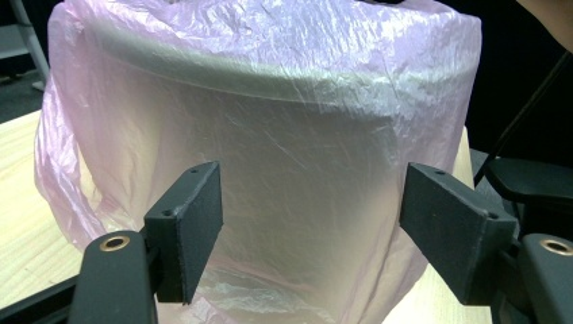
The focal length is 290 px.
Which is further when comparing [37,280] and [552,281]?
[37,280]

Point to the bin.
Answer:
[270, 135]

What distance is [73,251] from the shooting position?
0.832 feet

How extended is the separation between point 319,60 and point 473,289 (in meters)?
0.079

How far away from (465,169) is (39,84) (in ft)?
7.421

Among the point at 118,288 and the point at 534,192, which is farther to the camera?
the point at 534,192

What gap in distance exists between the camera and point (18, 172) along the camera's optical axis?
32.2 cm

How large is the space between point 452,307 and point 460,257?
0.224 metres

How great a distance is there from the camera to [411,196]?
98 mm

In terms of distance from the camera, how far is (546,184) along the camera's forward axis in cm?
42.1

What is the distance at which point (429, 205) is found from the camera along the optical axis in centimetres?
8.8

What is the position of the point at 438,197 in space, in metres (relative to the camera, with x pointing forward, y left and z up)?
(0.084, -0.044, -0.010)

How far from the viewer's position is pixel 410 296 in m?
0.253

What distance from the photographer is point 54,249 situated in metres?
0.253

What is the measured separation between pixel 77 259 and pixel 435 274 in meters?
0.320

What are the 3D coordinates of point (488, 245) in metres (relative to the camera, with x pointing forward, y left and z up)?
(0.068, -0.047, -0.019)

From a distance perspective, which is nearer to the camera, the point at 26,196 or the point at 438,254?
the point at 438,254

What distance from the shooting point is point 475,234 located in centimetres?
6.9
